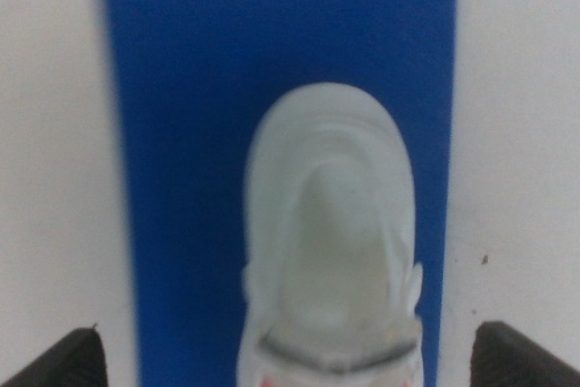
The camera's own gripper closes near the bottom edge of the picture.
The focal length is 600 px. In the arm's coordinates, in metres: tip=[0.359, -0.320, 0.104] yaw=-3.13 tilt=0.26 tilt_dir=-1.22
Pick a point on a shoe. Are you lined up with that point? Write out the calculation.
Shoe: pixel (334, 235)
Spot straight below the gripper: (302, 302)
Offset right in the picture ≈ 0.010 m
Offset up in the picture ≈ 0.018 m
Picture right, in the arm's axes = (cos(yaw), sin(yaw)) = (cos(-3.13), sin(-3.13)) = (-1.000, -0.012)
Picture up, in the arm's axes = (-sin(yaw), cos(yaw)) = (0.012, -1.000)
Move = offset right × picture right + offset up × picture up = 0.010 × (-1.000, -0.012) + 0.018 × (0.012, -1.000) = (-0.010, -0.018) m
Target = tip + move = (0.359, -0.320) + (-0.010, -0.018) = (0.349, -0.338) m
Distance to move = √((-0.010)² + (-0.018)²) = 0.021 m
Lined up (within 0.02 m)? 0.021 ≥ 0.02, so no
